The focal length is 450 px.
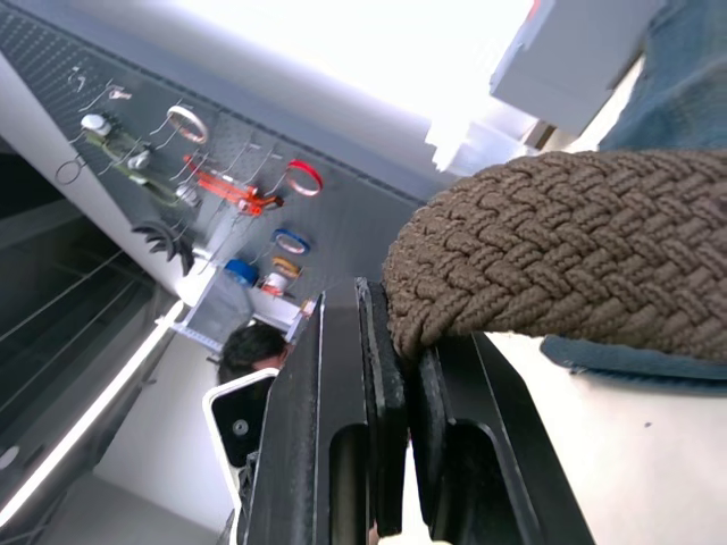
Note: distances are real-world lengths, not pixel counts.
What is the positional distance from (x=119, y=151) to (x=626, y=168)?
1214 mm

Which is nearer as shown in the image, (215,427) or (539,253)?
(539,253)

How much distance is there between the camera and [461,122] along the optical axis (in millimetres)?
542

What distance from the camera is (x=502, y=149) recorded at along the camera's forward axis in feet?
1.792

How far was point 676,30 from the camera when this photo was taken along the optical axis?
0.378 metres

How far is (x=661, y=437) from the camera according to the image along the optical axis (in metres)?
0.214

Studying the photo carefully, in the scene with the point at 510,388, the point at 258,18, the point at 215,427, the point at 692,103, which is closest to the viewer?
the point at 510,388

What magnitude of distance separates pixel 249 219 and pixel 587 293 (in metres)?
1.192

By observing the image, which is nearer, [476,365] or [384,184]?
[476,365]

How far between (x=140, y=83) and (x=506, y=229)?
1.013 m

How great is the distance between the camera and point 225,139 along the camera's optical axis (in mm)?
926

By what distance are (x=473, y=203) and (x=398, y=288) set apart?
0.018 m

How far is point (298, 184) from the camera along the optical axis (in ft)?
3.163

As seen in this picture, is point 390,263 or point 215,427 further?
point 215,427

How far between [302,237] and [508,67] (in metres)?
0.769

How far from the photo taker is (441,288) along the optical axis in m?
0.067

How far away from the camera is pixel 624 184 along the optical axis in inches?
2.60

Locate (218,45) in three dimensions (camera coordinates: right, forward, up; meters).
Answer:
(-0.284, 0.897, 0.452)

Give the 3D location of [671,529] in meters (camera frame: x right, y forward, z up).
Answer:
(0.135, 0.188, -0.113)

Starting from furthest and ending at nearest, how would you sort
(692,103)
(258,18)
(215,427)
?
(258,18)
(692,103)
(215,427)

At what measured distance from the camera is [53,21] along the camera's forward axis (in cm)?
86.8

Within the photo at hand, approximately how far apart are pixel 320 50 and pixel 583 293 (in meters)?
0.861

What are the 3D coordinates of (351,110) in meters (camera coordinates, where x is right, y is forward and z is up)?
(-0.015, 0.899, 0.319)
